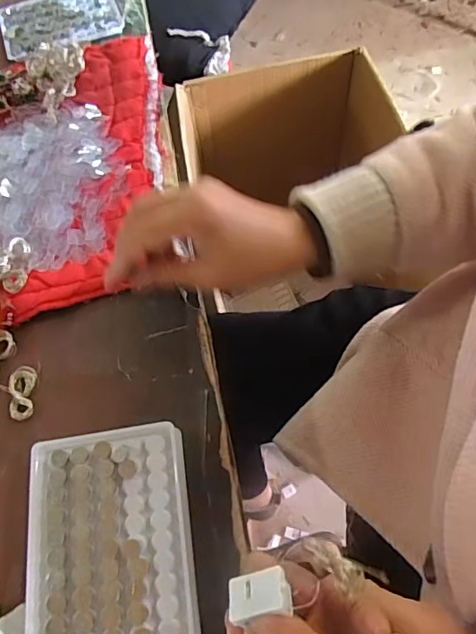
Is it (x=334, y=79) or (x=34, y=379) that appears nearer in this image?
(x=34, y=379)

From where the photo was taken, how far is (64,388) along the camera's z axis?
14.79 inches

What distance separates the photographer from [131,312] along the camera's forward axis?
1.299 feet

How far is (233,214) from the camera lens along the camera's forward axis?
0.325 meters

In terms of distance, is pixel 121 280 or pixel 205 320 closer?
pixel 121 280

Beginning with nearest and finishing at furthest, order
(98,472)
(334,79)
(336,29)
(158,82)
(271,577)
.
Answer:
(271,577) < (98,472) < (158,82) < (334,79) < (336,29)

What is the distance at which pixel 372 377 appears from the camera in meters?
0.412

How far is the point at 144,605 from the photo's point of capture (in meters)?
0.286

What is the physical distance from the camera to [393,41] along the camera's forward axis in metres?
1.553

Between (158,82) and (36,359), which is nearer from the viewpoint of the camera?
(36,359)

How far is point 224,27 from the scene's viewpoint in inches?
35.06

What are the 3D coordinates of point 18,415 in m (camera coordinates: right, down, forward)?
(-0.159, 0.071, 0.359)

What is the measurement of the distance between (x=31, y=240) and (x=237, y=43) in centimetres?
144.9

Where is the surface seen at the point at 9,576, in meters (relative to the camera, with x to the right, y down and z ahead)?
(-0.144, 0.163, 0.313)

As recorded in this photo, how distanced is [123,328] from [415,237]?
0.230 meters

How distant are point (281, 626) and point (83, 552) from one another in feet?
0.464

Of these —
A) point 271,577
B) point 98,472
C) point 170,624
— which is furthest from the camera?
point 98,472

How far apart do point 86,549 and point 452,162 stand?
350 mm

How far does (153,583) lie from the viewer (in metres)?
0.291

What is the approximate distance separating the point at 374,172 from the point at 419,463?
220mm

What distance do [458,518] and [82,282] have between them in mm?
309

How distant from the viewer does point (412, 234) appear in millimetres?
356

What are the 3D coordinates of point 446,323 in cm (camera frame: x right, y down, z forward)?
(16.9, 0.5, 40.4)
